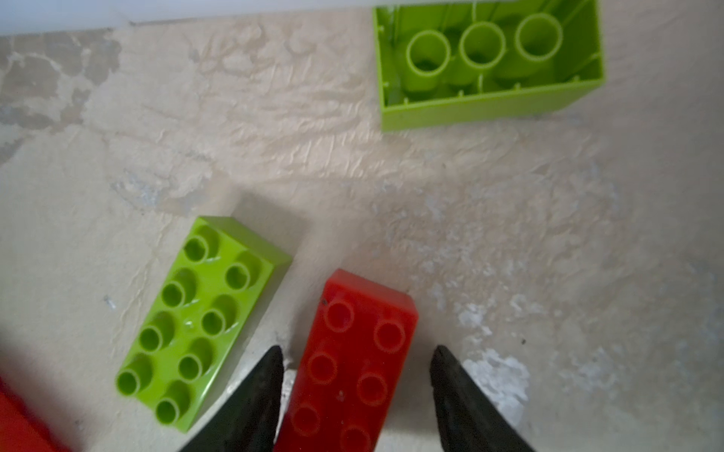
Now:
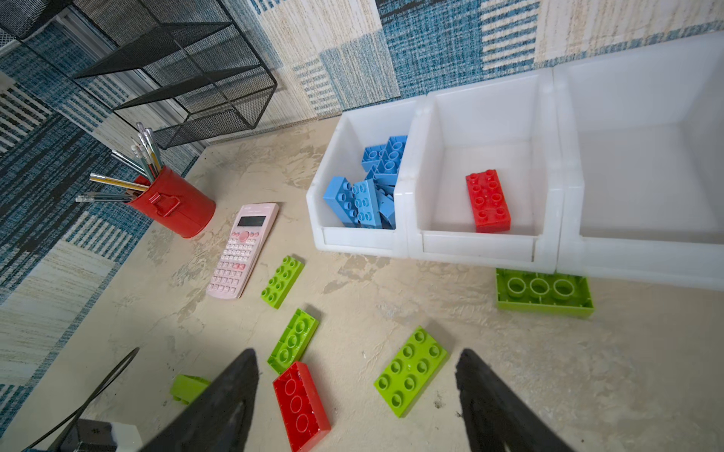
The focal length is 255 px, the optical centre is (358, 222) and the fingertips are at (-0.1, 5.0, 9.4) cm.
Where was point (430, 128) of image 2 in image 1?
out of view
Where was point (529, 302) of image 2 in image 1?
[456, 95]
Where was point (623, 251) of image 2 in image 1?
out of view
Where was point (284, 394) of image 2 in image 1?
out of view
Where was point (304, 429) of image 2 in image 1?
out of view
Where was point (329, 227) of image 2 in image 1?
out of view
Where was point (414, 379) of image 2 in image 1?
[202, 350]
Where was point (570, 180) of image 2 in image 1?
out of view
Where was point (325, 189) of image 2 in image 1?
out of view
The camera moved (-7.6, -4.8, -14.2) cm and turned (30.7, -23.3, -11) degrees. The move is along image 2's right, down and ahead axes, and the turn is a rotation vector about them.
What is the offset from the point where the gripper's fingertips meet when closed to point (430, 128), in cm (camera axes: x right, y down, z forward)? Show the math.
Match in image 1: out of view, so can't triangulate
Depth by eye ≈ 27.8 cm
Right of the camera ≈ 7.9 cm
Down from the camera ≈ -9.7 cm
From the fingertips = (right, down, depth) - fingertips = (7.9, -9.7, 27.8) - (-0.1, 5.0, 9.4) = (8.0, -14.7, 18.4) cm
Is that point where the fingertips would close? no
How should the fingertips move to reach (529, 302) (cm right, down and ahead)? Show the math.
Match in image 1: (456, 95)
Lens distortion: small
Corrected for the turn = (456, 95) rotated by (-30.7, 23.3, 11) degrees = (602, 263)
Shift in x = 602 - 529 = 73 px
Pixels from centre = 602 - 358 = 244 px
Depth = (focal length · move right - pixels from centre · move ahead) / shift = (255 · (-7.6) - 244 · (-14.2)) / 73 = (-1938 - (-3464.8)) / 73 = 1526.8 / 73 = 20.9 cm
Right of the camera ≈ 14.1 cm
Down from the camera ≈ 6.1 cm
From the fingertips = (right, down, depth) - fingertips = (14.1, 6.1, 20.9) - (-0.1, 5.0, 9.4) = (14.2, 1.1, 11.5) cm
Is that point where the fingertips would close? no
